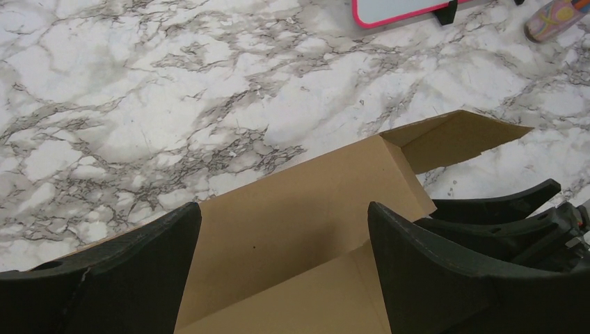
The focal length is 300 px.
Measured from the camera, the surface at (238, 179) is 36.4cm away.
From the look of it, the surface at (364, 145) is 19.4cm from the camera.
The estimated depth of the surface at (261, 152) from the camera is 37.5cm.
From where the picture was taken, the surface at (298, 48) is about 40.9cm away.
The depth at the surface at (93, 60) is 36.4cm.
The z-distance from the camera to the surface at (162, 105) is 36.7cm.
Relative to the camera, the surface at (284, 110) sits at a depth of 38.9cm.
